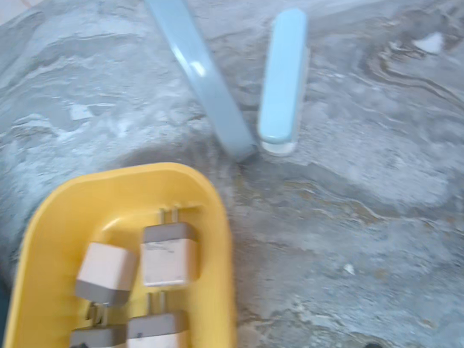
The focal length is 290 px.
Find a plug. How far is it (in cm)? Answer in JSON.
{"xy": [170, 239], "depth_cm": 23.0}
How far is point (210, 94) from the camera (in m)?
0.221
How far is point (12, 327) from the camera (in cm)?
20.7
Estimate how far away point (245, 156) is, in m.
0.245
